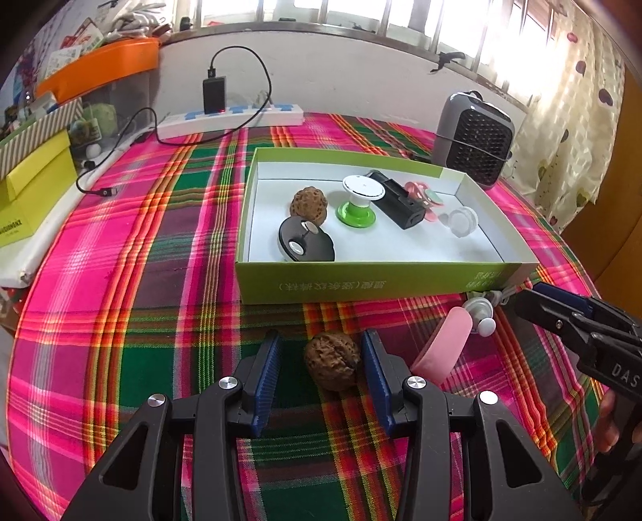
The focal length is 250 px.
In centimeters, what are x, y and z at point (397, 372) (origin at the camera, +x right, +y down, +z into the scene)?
(2.9, 3.8, 8.6)

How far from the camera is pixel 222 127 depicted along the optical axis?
0.329m

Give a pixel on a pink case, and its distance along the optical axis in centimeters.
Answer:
(445,345), 11.3 centimeters

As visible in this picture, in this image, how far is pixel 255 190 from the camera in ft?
0.674

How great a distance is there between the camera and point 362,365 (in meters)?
0.119

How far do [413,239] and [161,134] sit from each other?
0.411 metres

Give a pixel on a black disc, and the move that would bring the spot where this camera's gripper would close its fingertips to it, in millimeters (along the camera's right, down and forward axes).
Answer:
(307,241), offset (-8, -54, 20)

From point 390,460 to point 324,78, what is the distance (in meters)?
0.625

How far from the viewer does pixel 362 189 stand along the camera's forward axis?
17.6 cm

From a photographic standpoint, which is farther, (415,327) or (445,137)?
(445,137)

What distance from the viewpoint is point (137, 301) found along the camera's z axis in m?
0.127

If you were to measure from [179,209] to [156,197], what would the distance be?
0.134 feet

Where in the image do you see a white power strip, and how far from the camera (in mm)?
[233, 116], 323 mm

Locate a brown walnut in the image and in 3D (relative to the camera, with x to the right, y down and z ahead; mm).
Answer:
[331, 361], at (5, 40, 108)

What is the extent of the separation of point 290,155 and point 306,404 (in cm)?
20.3

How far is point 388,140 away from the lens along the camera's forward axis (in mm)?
379

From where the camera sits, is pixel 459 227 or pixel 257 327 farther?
pixel 459 227

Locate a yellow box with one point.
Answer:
[32, 188]

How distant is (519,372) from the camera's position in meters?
0.126

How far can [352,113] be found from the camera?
497 millimetres

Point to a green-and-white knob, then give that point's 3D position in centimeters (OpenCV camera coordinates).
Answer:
(359, 200), at (2.9, -5.4, 18.1)

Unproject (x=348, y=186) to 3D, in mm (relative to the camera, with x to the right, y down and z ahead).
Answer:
(20, -65, 176)

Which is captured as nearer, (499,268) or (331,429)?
(331,429)
